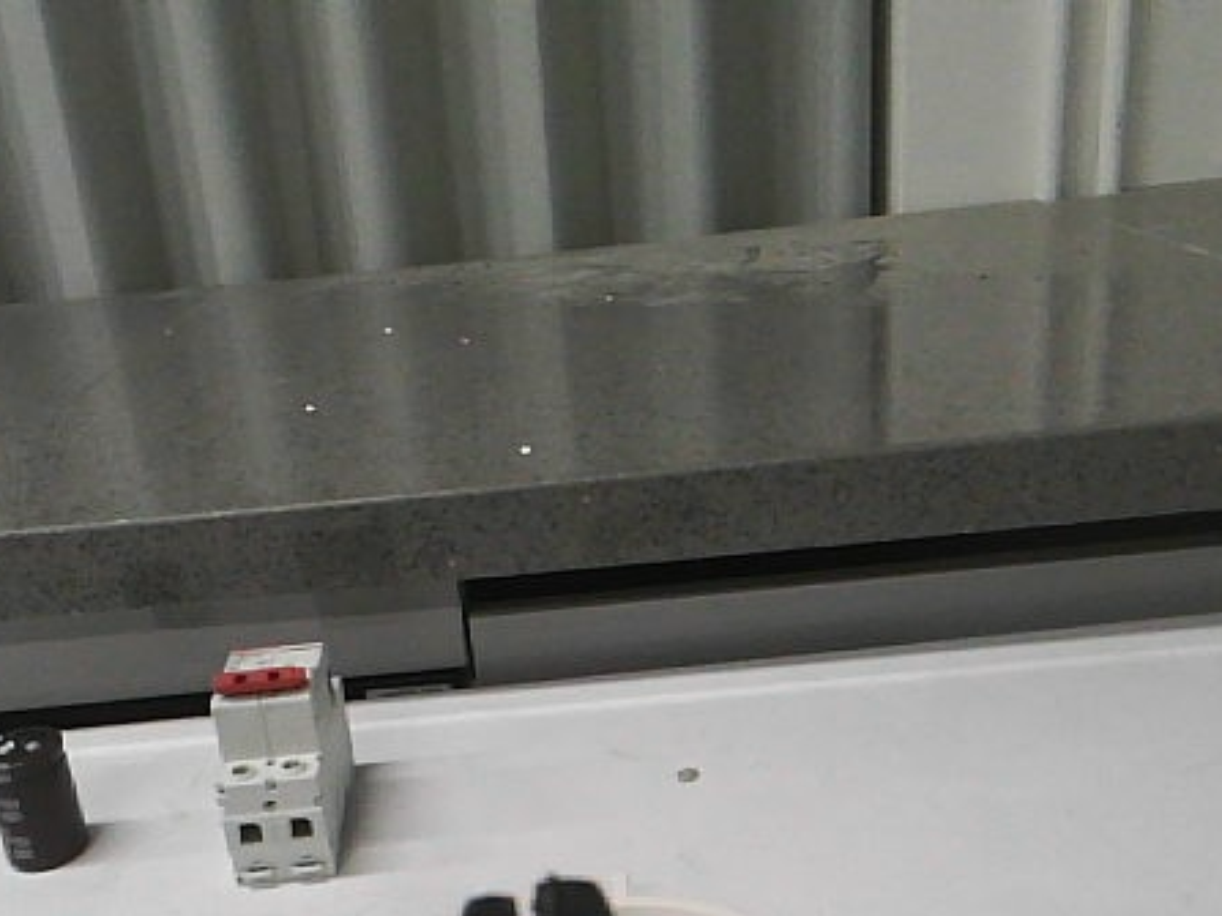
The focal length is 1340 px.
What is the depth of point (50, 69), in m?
1.02
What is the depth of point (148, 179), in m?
1.09
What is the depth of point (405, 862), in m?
0.48
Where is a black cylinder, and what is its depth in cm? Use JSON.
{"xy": [23, 766], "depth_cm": 48.4}
